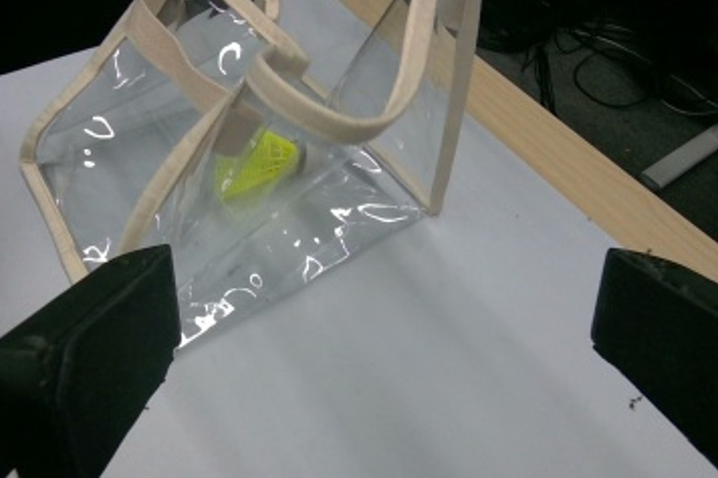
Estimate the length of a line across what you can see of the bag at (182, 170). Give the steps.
True span ≈ 32.0 cm
Endpoints: (23, 170), (448, 170)
Apparent span = 448 − 23 = 425 px
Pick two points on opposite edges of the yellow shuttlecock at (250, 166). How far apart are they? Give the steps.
True span ≈ 7.0 cm
Endpoints: (216, 185), (295, 144)
Apparent span = √((295 − 216)² + (185 − 144)²) = 89 px
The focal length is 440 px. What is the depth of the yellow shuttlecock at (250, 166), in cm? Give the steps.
Distance = focal length × true span / apparent span = 440 × 7.0 / 89 = 34.6 cm
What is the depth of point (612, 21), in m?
1.66
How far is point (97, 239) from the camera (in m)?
0.31
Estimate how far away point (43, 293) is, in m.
0.29
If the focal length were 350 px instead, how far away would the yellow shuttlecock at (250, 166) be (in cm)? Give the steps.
Distance = focal length × true span / apparent span = 350 × 7.0 / 89 = 27.5 cm
